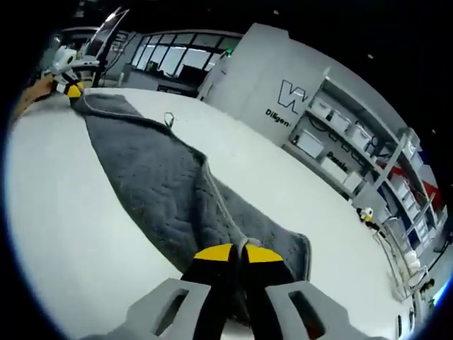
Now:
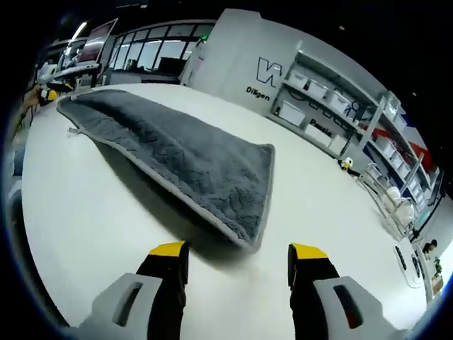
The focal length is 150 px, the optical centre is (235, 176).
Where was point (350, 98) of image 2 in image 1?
[370, 133]
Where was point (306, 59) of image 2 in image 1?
[332, 87]
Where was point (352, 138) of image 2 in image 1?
[368, 175]
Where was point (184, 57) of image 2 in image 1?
[206, 68]
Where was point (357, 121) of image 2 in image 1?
[374, 157]
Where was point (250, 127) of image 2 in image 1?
[273, 175]
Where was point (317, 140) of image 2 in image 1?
[332, 176]
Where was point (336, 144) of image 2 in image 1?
[351, 181]
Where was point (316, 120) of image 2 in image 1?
[334, 153]
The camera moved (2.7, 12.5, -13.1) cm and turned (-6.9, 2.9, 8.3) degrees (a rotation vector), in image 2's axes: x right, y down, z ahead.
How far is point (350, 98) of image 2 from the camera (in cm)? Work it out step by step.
Same point in image 1: (370, 133)
Lens distortion: too large to triangulate
Depth ≈ 183.2 cm
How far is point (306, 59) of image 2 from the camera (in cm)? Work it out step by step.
Same point in image 1: (332, 87)
Lens distortion: too large to triangulate
Depth ≈ 151.8 cm
